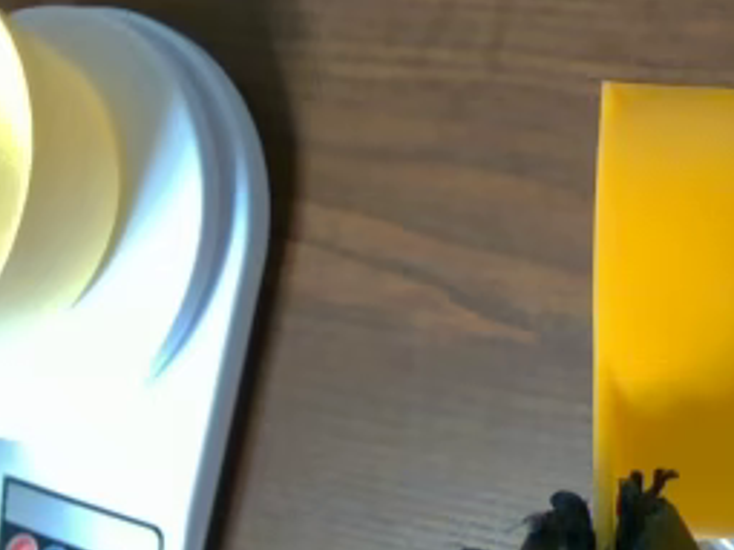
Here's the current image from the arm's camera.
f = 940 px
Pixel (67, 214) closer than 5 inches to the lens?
No
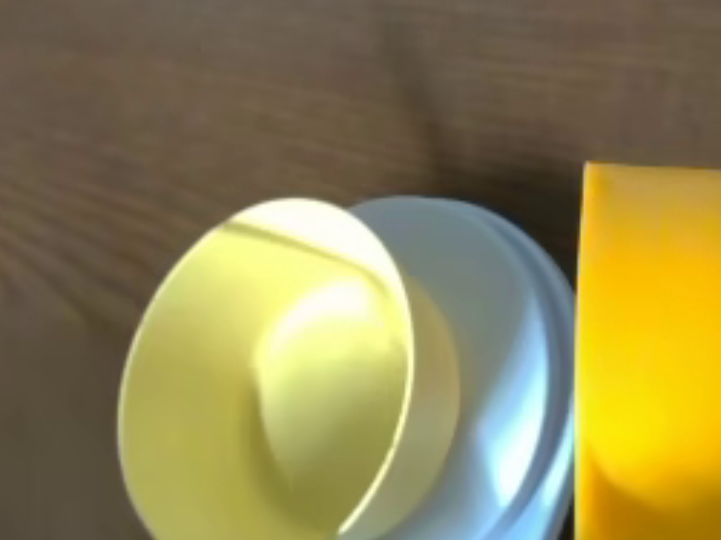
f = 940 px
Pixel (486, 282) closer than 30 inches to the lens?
Yes
